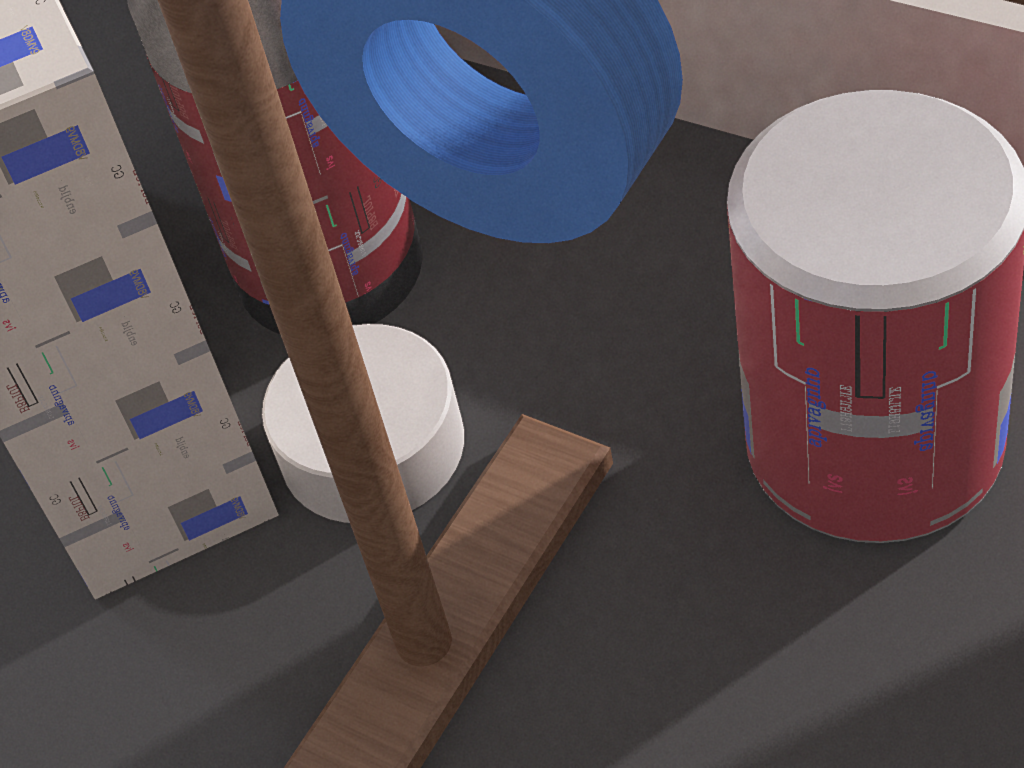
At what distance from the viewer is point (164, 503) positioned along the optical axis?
22.06 inches

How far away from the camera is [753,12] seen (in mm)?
609

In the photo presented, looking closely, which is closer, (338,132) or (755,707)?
(338,132)

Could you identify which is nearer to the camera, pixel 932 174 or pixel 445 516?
pixel 932 174

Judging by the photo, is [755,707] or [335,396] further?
[755,707]

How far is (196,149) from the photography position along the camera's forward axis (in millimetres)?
571

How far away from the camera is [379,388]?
57.9cm

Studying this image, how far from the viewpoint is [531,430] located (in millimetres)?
579

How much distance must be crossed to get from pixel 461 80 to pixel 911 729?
0.852 ft

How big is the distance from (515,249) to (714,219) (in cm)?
6.5

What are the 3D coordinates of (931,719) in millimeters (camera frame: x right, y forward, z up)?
(110, 517, -88)

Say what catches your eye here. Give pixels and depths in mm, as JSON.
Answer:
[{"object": "can", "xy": [877, 310], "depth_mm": 469}]

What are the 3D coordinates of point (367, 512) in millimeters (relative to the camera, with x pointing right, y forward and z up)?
(-35, 476, -31)

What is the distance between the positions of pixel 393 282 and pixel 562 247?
0.187ft

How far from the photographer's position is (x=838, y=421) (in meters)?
0.507

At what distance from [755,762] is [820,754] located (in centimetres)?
1.7

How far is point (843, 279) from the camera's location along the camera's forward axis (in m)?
0.470

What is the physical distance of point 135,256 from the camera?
0.490 m
